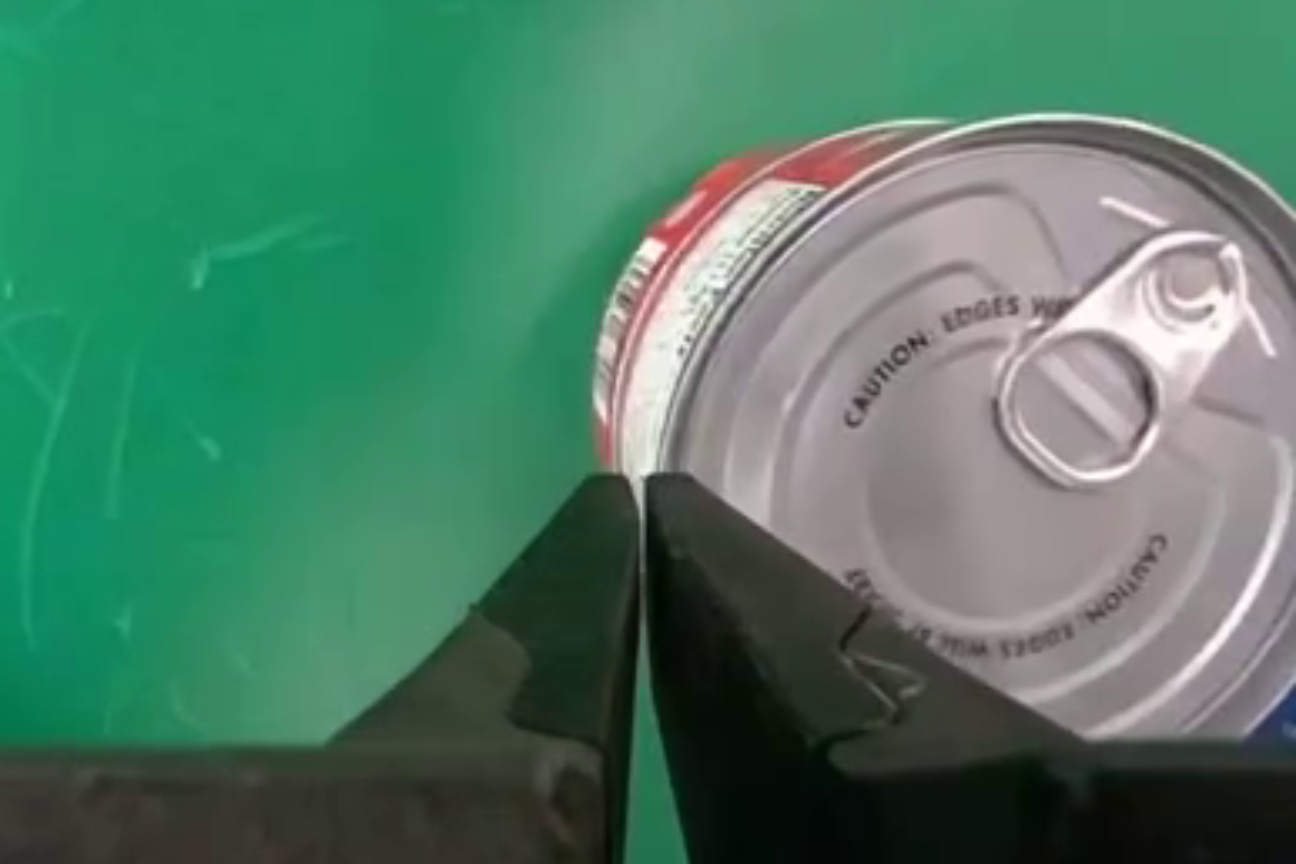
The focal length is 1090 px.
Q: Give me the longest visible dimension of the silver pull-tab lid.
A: 31 millimeters
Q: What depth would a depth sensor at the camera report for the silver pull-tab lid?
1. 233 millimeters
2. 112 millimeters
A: 2
